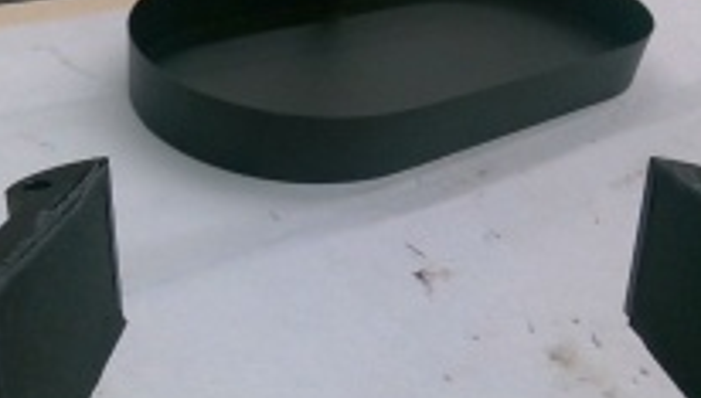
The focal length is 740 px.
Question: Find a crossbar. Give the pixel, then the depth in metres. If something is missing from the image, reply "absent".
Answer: absent

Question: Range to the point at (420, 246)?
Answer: approximately 0.268 metres

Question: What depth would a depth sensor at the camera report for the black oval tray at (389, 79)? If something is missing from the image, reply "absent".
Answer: approximately 0.373 metres

